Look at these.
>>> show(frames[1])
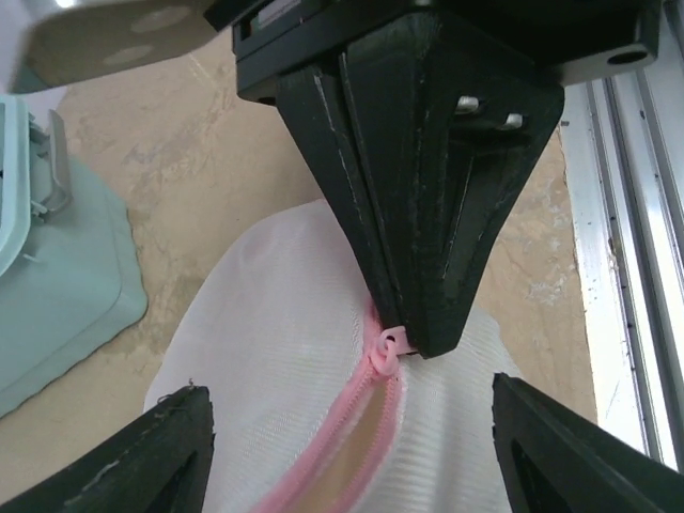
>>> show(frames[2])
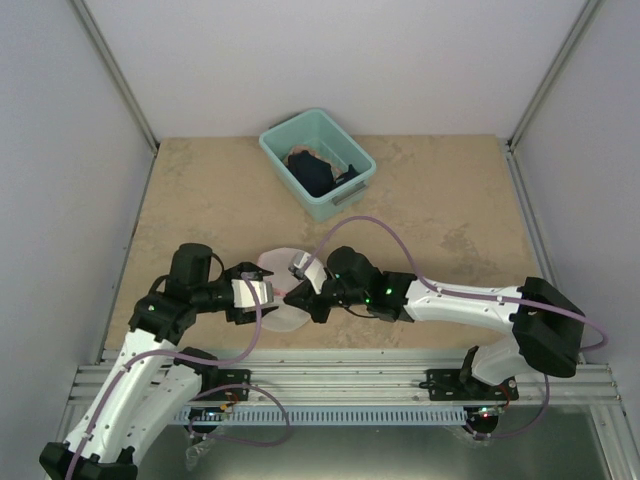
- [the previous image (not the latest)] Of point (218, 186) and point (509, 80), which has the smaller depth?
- point (509, 80)
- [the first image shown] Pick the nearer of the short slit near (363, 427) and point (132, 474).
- point (132, 474)
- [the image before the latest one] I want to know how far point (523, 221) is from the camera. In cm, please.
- 29.0 centimetres
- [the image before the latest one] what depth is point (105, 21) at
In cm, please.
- 7.4 centimetres
